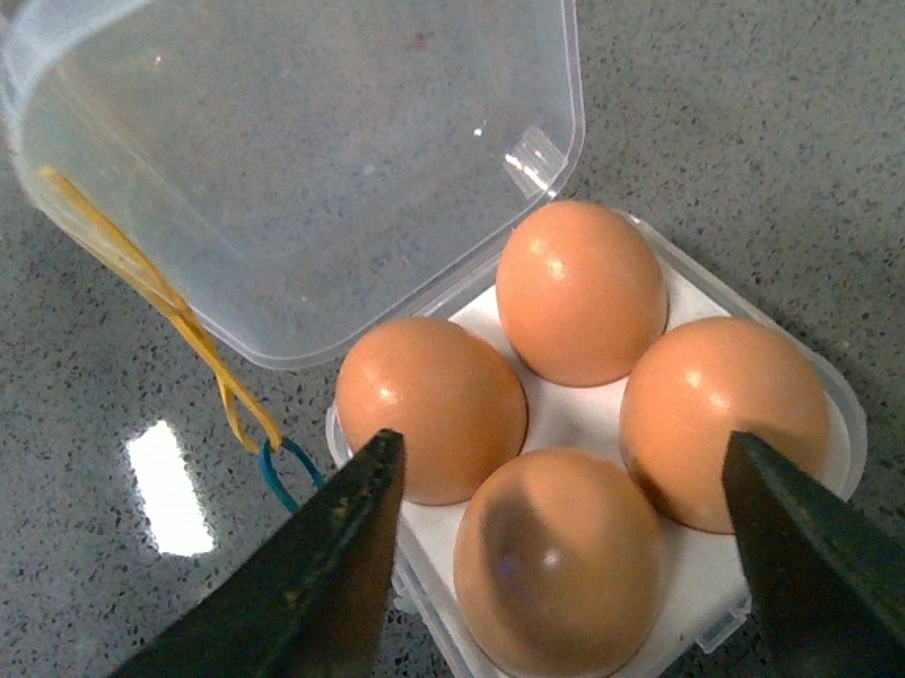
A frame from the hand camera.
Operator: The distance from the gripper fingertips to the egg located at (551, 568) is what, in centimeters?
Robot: Approx. 2.3 centimetres.
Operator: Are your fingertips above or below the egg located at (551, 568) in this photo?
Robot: Above.
